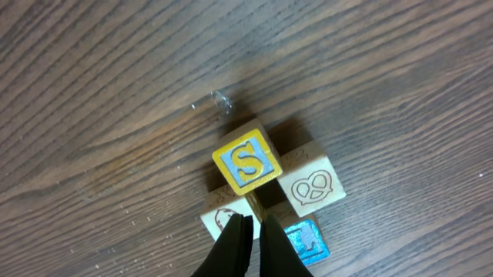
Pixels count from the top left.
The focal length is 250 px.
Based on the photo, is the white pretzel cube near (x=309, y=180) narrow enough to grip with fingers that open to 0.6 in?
No.
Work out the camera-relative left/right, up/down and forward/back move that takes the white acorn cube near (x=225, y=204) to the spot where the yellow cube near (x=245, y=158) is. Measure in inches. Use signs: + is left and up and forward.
-0.5, 1.1, -0.4
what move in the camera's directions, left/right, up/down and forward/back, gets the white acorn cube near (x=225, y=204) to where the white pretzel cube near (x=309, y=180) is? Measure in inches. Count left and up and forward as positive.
-1.9, 0.6, -0.3
